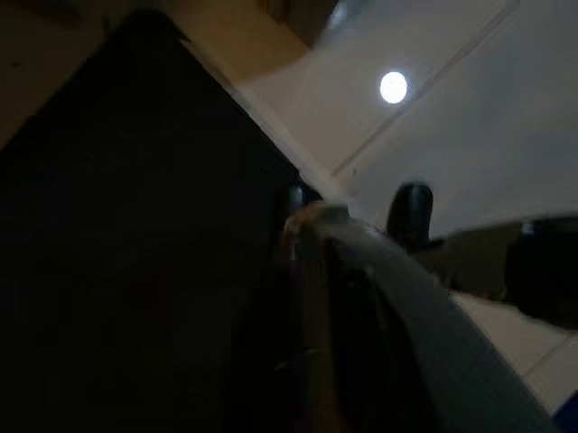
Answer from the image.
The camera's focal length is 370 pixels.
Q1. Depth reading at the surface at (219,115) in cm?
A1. approximately 58.5 cm

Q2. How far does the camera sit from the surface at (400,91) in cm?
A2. approximately 61.1 cm

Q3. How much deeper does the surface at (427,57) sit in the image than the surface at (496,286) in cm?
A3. approximately 24.1 cm

